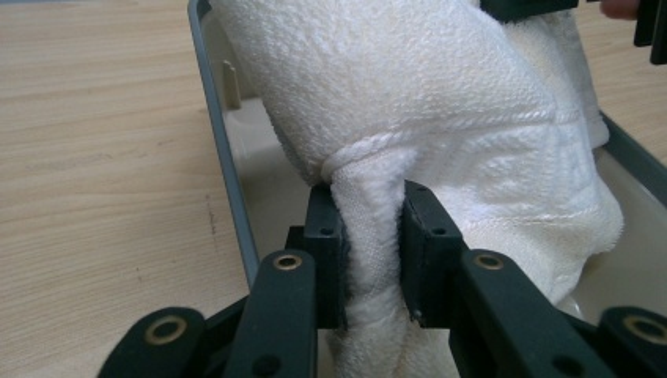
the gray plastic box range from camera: 9 in
